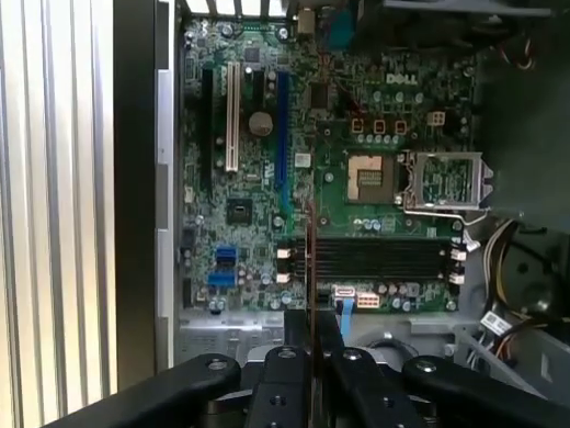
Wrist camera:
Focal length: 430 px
In camera coordinates, the spot at pixel (59,183) has a depth of 36 cm.
In camera coordinates, the processor socket at (372,173) has a depth of 37 cm.
In camera coordinates, the spot at pixel (154,331) has a depth of 22 cm.
In camera coordinates, the spot at pixel (65,371) has a depth of 39 cm.
In camera coordinates, the spot at pixel (559,99) has a depth of 28 cm.
